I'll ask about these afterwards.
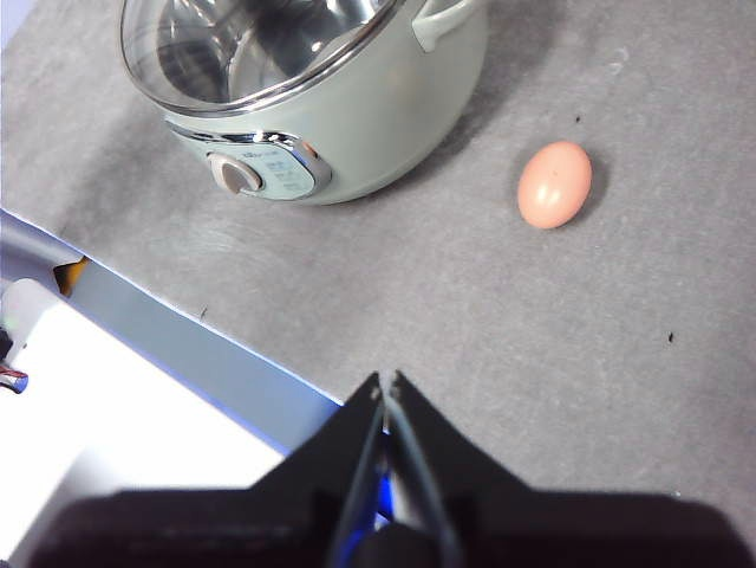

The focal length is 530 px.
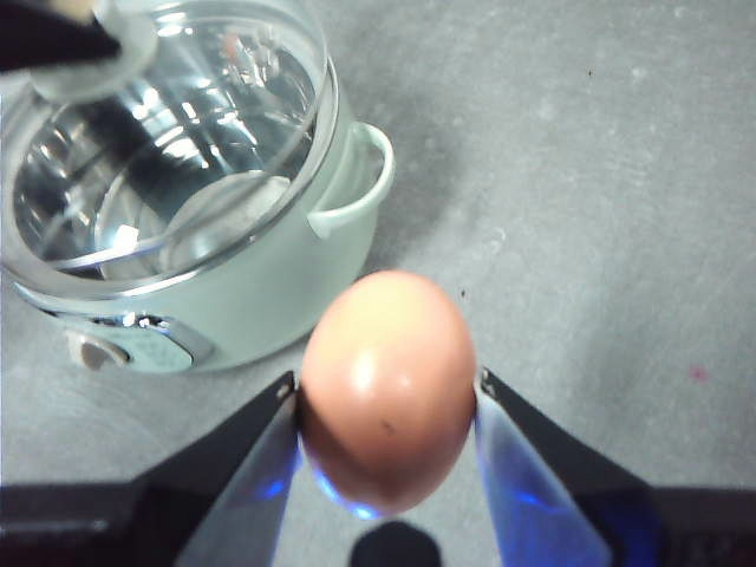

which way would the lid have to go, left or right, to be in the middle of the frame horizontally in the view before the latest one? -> right
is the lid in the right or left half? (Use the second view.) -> left
